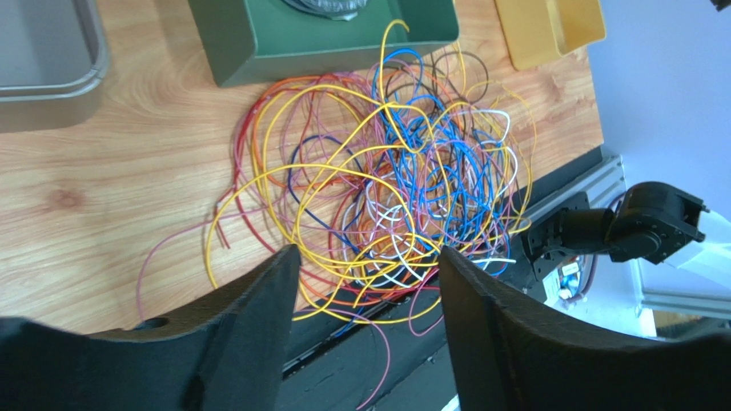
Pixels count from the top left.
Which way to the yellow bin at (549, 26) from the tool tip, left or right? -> Right
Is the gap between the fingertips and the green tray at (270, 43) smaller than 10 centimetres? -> No
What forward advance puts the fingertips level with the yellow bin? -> 35.9 centimetres
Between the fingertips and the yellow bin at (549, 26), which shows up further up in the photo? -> The yellow bin at (549, 26)
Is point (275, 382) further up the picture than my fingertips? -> No
